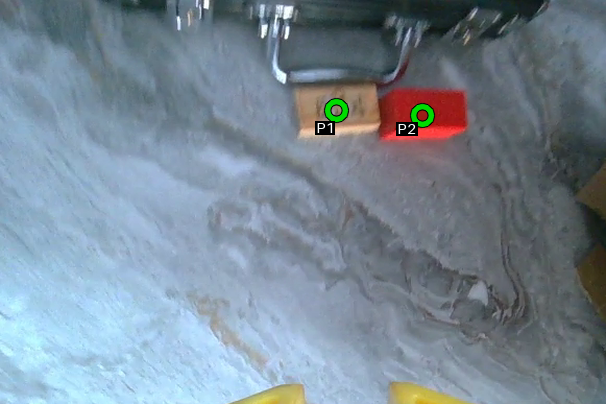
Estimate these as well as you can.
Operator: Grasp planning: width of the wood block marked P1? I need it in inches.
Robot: 1.3 inches, roughly.
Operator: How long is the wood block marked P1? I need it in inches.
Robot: Looks like 2.4 inches.
